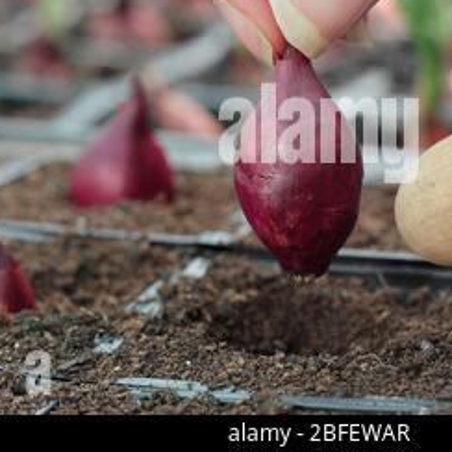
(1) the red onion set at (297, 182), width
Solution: Roughly 2.0 centimeters.
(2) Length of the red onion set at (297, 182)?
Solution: It comes to about 3.5 centimeters.
